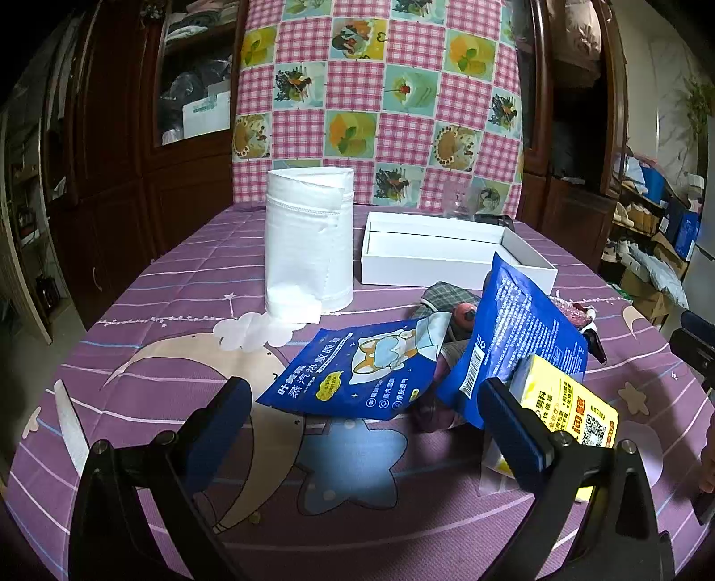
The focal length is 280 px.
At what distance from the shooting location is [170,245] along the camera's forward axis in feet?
2.30

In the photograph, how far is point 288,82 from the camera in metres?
0.46

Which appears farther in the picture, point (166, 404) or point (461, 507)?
point (166, 404)

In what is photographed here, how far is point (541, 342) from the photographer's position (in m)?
0.15

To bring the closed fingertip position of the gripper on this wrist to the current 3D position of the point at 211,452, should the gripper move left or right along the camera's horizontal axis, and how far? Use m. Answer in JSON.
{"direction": "left", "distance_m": 0.049}

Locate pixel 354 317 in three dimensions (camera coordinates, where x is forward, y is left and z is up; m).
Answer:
(0.277, 0.010, -0.018)

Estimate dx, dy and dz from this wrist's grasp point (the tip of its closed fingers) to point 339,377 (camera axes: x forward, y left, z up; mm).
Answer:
(41, 15, -16)

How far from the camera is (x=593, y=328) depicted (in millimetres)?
210

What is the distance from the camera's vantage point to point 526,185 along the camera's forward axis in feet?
2.10

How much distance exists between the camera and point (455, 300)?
231 mm

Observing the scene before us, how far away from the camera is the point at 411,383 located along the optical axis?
14.0 centimetres

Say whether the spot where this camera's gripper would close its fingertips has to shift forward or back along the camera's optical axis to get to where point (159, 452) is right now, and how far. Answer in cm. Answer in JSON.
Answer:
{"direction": "back", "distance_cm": 7.7}

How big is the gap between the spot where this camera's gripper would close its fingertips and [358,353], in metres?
0.06

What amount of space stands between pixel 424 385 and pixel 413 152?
1.955 ft

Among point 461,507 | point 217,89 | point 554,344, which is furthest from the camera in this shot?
point 217,89

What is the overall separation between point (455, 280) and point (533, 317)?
174 millimetres

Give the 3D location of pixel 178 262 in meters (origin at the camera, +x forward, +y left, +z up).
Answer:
(0.392, 0.319, 0.065)

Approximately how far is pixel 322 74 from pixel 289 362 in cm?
60.1

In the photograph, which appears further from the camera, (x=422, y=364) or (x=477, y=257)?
(x=477, y=257)

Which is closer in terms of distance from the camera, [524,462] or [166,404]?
[524,462]

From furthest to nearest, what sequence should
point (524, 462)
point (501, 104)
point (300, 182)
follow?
point (501, 104)
point (300, 182)
point (524, 462)

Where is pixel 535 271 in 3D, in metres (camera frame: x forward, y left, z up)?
(0.304, -0.223, 0.037)

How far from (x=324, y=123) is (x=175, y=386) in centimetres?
59.6

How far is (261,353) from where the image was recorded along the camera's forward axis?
228 mm

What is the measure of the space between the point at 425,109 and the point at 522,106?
0.32 meters

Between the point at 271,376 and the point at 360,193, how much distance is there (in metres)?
0.56

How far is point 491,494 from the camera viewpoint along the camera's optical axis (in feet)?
0.40
